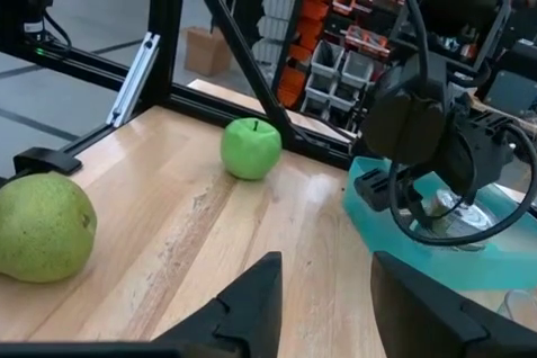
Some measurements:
### If the box drawn around the pear near x=26, y=241 is expanded until it covers the apple near x=251, y=146 too, which vertical edge of the box stays where it was, the left or right one?
left

### If the wrist camera were rolled a full turn about its viewing axis before the shot, which side of the apple near x=251, y=146 would the pear near x=26, y=241 appear on, right or left?
left

### Compared with the pear near x=26, y=241, does the apple near x=251, y=146 have more room between it and the photo's top edge?
no

### Relative to the apple near x=251, y=146, does the pear near x=26, y=241 belong to the background or the foreground of the shot?
the foreground

